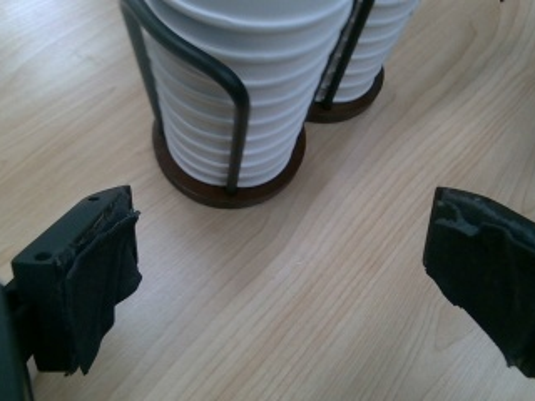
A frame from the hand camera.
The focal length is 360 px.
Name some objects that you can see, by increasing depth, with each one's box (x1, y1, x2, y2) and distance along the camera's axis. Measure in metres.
white paper cup stack: [145, 0, 353, 187], 0.132 m
white paper cup stack: [316, 0, 420, 104], 0.211 m

